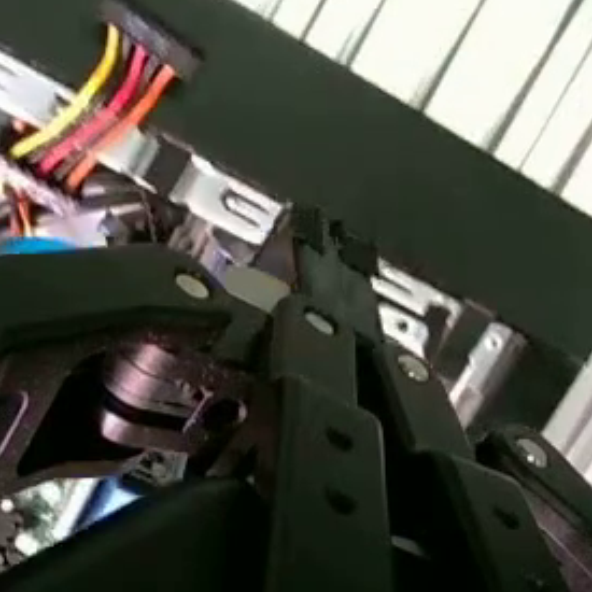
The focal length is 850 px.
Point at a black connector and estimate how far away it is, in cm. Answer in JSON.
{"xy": [147, 33], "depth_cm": 18.2}
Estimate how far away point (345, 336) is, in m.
0.124
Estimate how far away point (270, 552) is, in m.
0.073
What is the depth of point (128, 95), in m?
0.194
